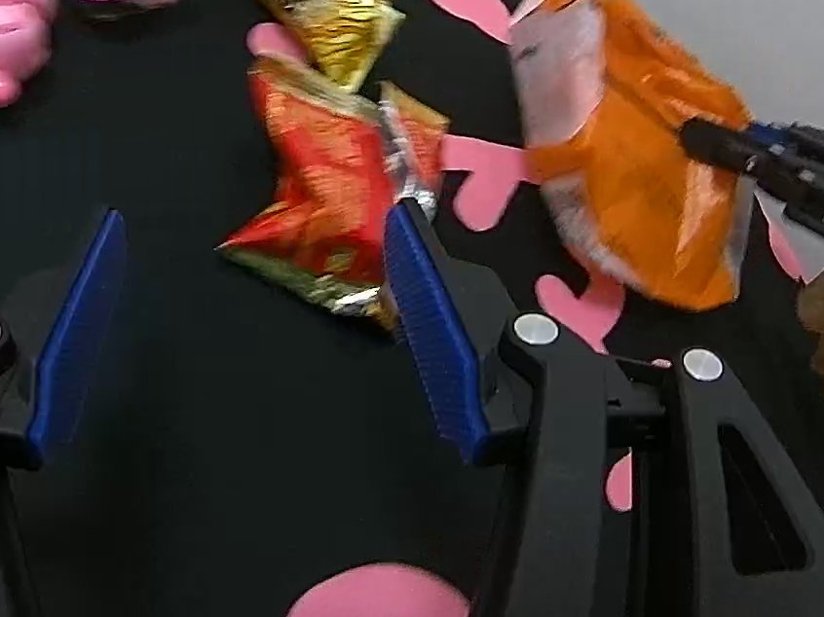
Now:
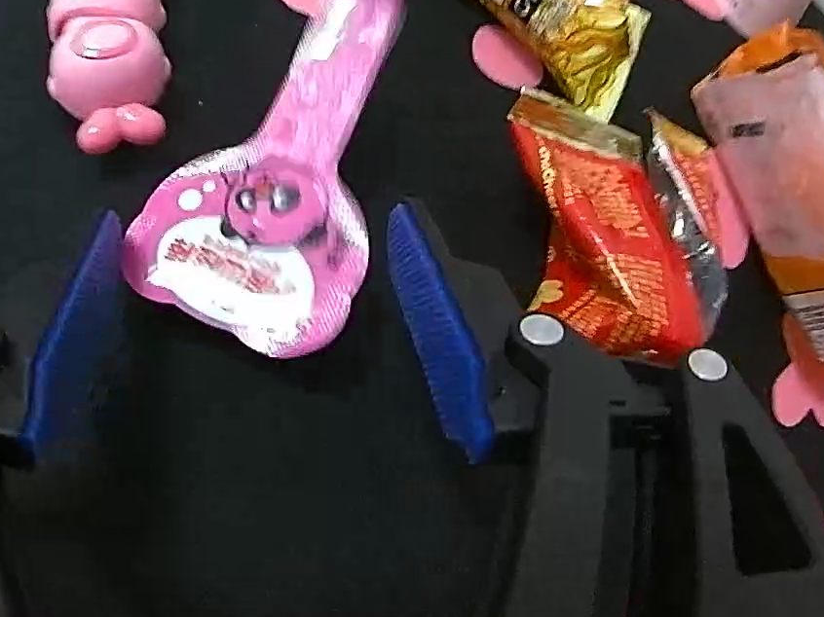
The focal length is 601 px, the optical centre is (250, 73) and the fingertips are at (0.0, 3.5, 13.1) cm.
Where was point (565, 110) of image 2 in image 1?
[310, 77]
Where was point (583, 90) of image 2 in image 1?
[338, 68]
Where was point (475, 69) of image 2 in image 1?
[245, 48]
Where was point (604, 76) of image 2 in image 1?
[357, 60]
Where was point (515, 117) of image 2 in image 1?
[255, 73]
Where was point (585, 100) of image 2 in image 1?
[341, 78]
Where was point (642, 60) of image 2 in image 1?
[395, 51]
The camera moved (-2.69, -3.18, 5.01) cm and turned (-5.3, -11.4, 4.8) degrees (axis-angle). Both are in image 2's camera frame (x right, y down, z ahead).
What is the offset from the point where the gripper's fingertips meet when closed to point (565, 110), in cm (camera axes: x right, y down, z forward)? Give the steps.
Same point in image 1: (310, 77)
Lens distortion: too large to triangulate
Depth by eye ~ 14.5 cm
Right of the camera ~ 8.5 cm
Down from the camera ~ 1.0 cm
Offset = (right, down, depth) - fingertips = (8.5, 1.0, 14.5) - (0.0, 3.5, 13.1) = (8.5, -2.5, 1.4) cm
Between the fingers? no
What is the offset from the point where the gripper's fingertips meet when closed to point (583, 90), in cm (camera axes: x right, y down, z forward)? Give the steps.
Same point in image 1: (338, 68)
Lens distortion: too large to triangulate
Depth by eye ~ 16.3 cm
Right of the camera ~ 10.2 cm
Down from the camera ~ 0.5 cm
Offset = (right, down, depth) - fingertips = (10.2, 0.5, 16.3) - (0.0, 3.5, 13.1) = (10.2, -3.0, 3.2) cm
Between the fingers? no
